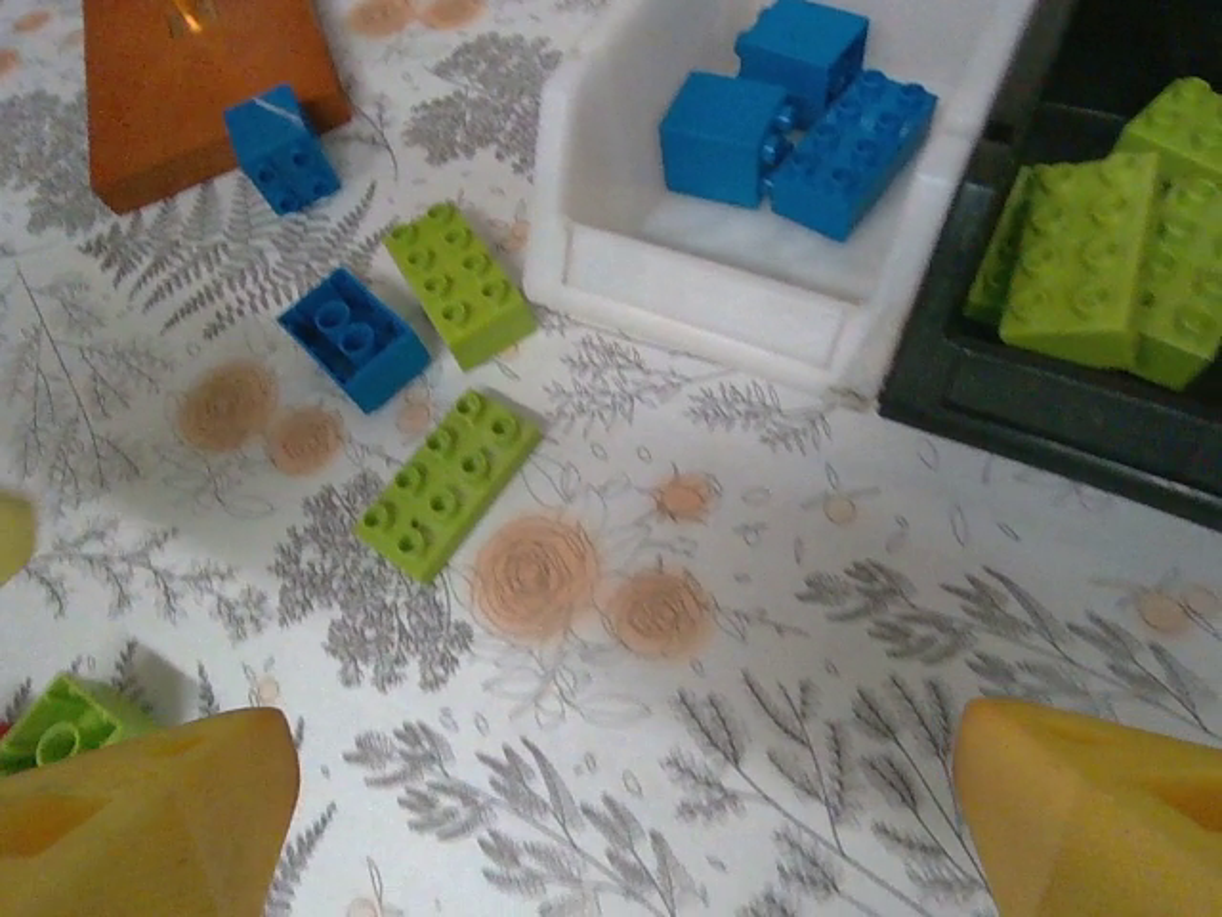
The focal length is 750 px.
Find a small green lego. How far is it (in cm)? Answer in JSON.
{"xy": [482, 314], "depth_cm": 26.4}
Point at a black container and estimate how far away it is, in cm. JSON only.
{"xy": [1138, 440], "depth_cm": 18.7}
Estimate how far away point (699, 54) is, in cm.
28.1
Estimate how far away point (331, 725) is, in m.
0.23
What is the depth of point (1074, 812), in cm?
7.2
